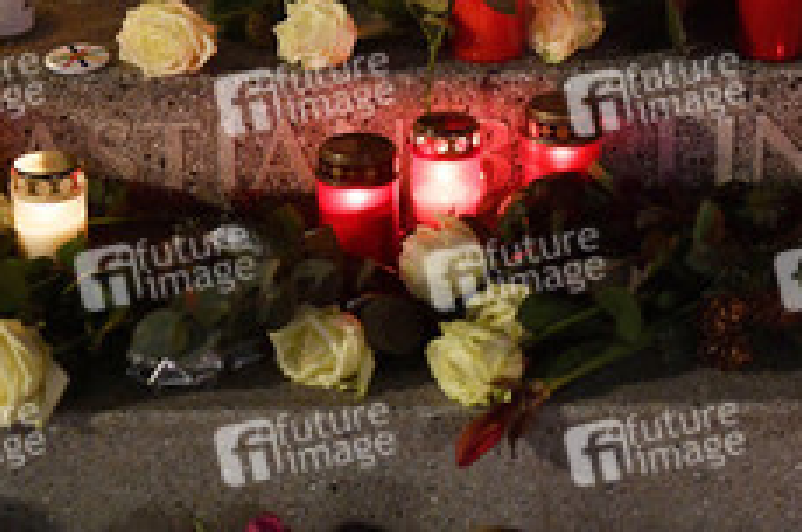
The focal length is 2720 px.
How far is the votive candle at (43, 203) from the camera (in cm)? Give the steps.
Edges: (47, 149), (47, 257)
True size: about 8.6 cm
Size in pixels = 257 - 149 = 108 px
Distance from the camera = focal length * true size / size in pixels = 2720 * 8.6 / 108 = 216.6 cm
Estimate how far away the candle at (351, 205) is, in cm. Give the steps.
Edges: (360, 131), (364, 259)
True size: about 10.2 cm
Size in pixels = sqrt((364 - 360)^2 + (259 - 131)^2) = 128 px
Distance from the camera = focal length * true size / size in pixels = 2720 * 10.2 / 128 = 216.7 cm
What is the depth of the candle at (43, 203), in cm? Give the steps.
Edges: (47, 149), (47, 257)
True size: about 8.6 cm
Size in pixels = 257 - 149 = 108 px
Distance from the camera = focal length * true size / size in pixels = 2720 * 8.6 / 108 = 216.6 cm
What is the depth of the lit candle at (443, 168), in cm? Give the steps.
Edges: (443, 111), (443, 219)
True size: about 9.3 cm
Size in pixels = 219 - 111 = 108 px
Distance from the camera = focal length * true size / size in pixels = 2720 * 9.3 / 108 = 234.2 cm
